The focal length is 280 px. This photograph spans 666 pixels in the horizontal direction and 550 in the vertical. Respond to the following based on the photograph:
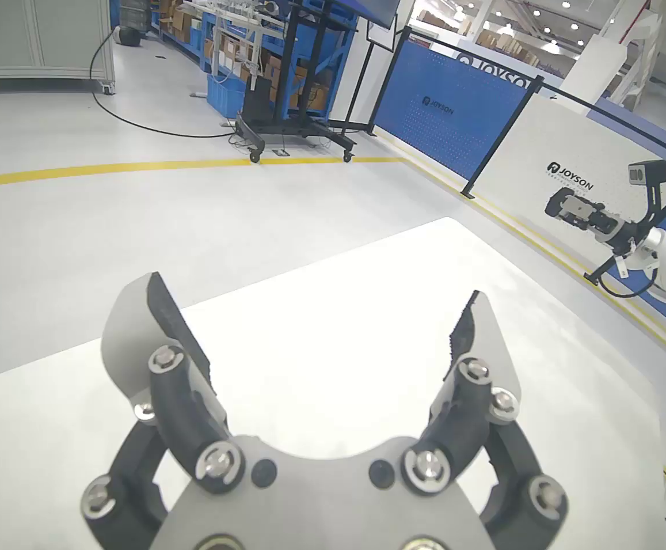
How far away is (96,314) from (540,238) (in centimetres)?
335.0

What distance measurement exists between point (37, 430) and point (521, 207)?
132.20 inches

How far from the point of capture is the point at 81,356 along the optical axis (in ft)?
0.72

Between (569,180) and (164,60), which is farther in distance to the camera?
(164,60)

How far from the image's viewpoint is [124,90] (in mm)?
2223

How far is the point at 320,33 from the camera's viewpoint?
6.428ft

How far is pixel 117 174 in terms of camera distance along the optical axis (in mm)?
1401

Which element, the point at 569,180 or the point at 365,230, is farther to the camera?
the point at 569,180

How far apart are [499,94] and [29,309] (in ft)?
11.61

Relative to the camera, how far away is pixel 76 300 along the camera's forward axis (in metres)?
0.85

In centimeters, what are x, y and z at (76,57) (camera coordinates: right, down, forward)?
(-188.5, -160.6, 180.2)

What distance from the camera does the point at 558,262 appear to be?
2552 mm

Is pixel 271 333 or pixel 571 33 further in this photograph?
pixel 571 33

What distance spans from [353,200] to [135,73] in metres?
2.64

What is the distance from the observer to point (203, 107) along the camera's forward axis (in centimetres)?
245.8

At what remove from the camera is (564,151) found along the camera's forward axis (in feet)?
7.58

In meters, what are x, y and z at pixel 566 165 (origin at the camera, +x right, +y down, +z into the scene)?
(2.027, -0.949, 2.328)

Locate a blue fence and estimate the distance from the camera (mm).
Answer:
(454, 114), 2849 mm
